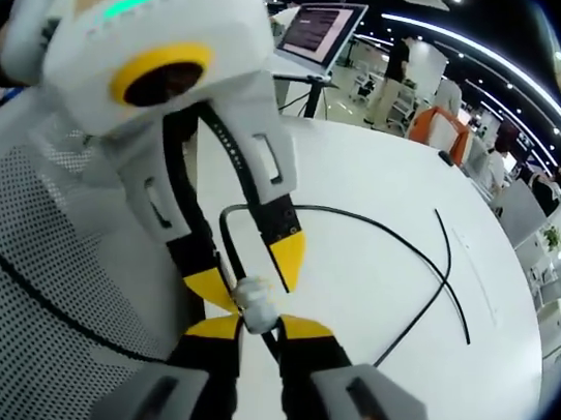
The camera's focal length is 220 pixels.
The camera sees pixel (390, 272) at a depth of 296 millimeters.
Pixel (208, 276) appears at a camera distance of 111 millimeters.
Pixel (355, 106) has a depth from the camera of 3586 millimeters.
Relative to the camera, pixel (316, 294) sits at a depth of 248 millimeters.
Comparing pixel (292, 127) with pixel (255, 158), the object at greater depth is pixel (292, 127).
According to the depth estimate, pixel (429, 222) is 414 millimeters from the camera.
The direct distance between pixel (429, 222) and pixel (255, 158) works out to 474 millimeters.
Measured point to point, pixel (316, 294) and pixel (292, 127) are 433 millimeters apart.
